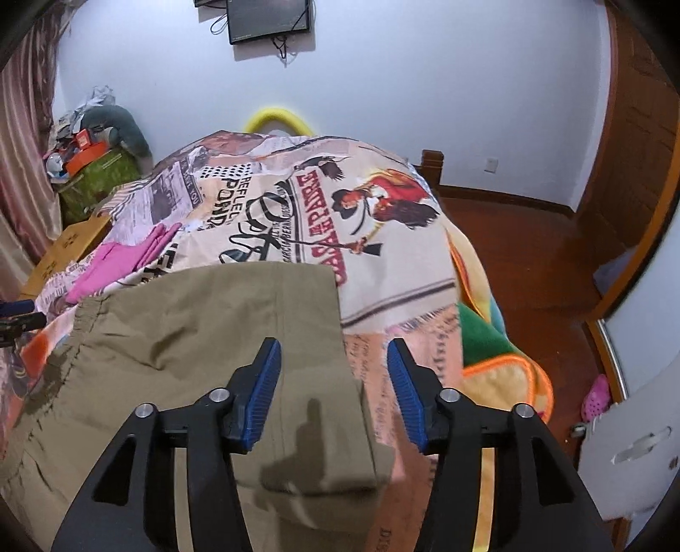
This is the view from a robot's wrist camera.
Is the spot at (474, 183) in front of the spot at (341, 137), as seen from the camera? Nope
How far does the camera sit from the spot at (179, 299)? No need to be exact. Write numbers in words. Twenty-six centimetres
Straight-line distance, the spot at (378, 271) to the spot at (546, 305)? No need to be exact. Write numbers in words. One hundred twelve centimetres
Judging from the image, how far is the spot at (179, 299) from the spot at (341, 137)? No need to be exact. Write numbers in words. Forty-eight centimetres
